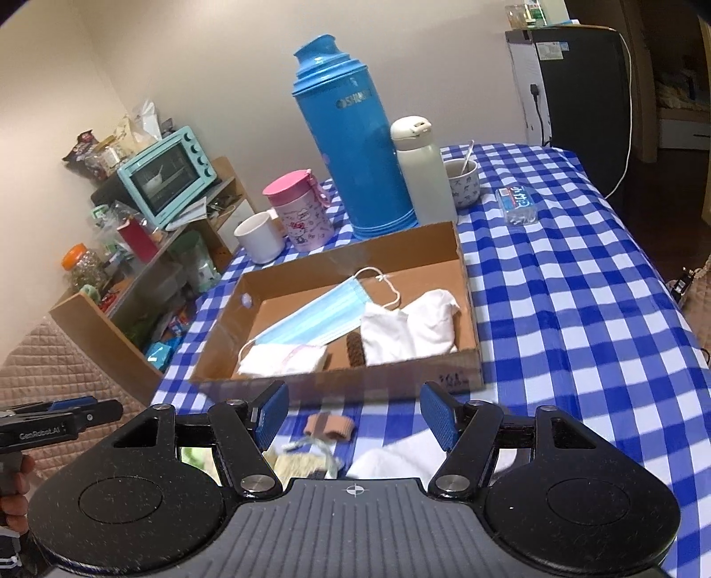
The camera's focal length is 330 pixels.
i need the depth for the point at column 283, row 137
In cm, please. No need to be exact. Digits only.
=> 120
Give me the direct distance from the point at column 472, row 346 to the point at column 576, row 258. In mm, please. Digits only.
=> 205
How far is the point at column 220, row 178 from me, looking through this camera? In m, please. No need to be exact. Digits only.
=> 1.34
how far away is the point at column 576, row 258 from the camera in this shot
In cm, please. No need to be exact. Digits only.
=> 37
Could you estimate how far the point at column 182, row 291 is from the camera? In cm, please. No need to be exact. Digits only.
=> 123
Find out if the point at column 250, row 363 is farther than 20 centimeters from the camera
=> Yes.
